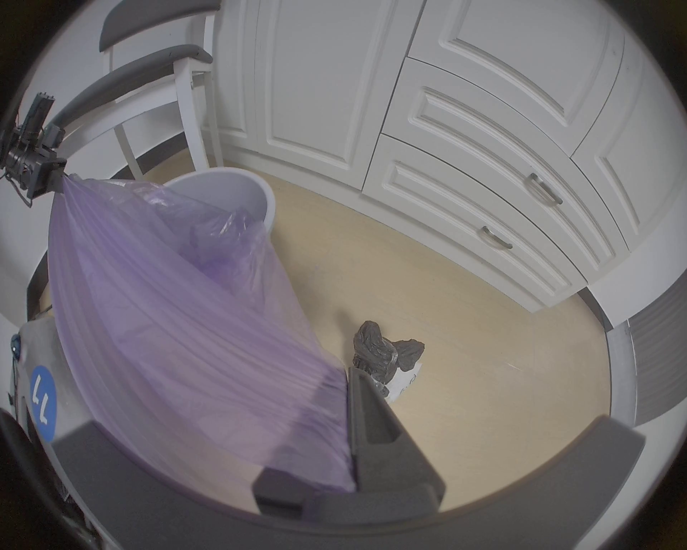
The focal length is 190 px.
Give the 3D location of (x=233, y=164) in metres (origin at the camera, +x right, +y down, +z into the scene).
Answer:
(-0.453, -0.452, 0.623)

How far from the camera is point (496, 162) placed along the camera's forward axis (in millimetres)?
293

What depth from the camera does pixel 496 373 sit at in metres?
0.392

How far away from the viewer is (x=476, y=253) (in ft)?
1.594

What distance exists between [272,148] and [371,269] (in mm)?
507

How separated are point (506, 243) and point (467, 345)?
0.299m

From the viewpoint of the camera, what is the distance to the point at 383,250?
0.530 m

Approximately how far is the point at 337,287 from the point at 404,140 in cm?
38.1

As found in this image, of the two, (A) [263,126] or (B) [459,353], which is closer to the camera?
(B) [459,353]

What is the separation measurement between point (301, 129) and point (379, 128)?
227 millimetres

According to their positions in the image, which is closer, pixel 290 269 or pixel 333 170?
pixel 290 269

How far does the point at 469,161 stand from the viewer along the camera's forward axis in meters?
0.325

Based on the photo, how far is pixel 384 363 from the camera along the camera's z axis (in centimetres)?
23.5

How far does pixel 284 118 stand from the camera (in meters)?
0.422

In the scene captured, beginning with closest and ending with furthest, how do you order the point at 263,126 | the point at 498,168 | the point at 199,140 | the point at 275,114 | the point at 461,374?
the point at 199,140 < the point at 498,168 < the point at 461,374 < the point at 275,114 < the point at 263,126

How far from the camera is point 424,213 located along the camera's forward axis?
1.584ft

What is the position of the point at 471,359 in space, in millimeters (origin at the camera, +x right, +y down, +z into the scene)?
(336, 220, 403)

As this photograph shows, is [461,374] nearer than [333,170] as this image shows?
Yes

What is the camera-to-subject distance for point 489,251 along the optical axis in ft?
1.504

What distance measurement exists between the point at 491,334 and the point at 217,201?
751 mm

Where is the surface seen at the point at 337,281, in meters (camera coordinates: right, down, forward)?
(-0.013, 0.016, 0.447)

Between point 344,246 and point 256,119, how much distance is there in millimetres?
501

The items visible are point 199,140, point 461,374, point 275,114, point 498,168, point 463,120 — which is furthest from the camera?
point 275,114
